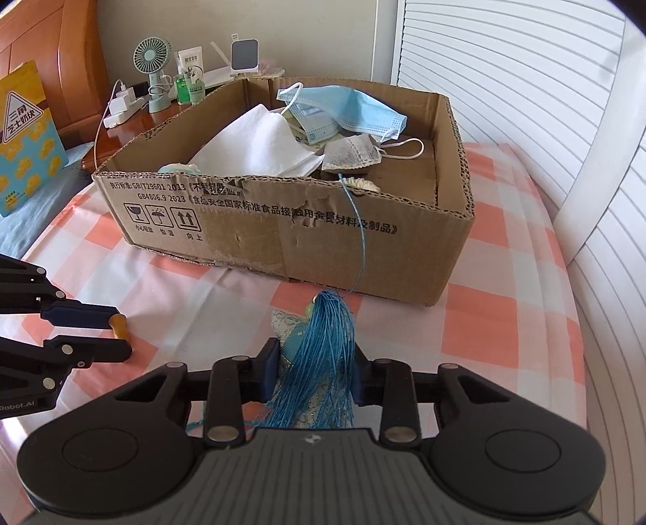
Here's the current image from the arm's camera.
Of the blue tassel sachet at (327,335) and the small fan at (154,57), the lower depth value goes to the blue tassel sachet.
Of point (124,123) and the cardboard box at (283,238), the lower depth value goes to the cardboard box at (283,238).
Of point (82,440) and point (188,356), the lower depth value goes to point (82,440).
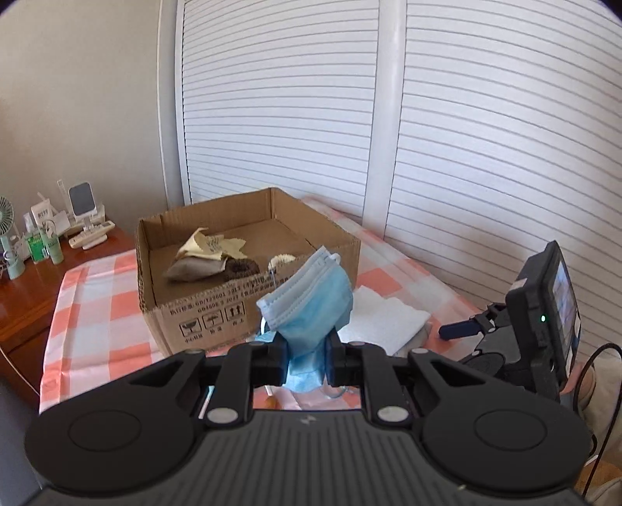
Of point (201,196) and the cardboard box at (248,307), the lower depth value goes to the cardboard box at (248,307).
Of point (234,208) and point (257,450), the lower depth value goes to point (257,450).
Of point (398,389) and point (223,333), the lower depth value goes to point (398,389).
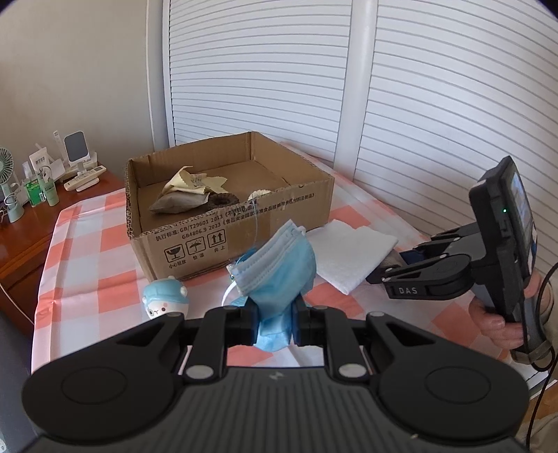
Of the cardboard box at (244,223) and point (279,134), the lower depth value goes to the cardboard box at (244,223).
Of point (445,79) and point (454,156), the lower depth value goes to point (445,79).
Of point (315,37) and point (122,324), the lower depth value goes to point (122,324).
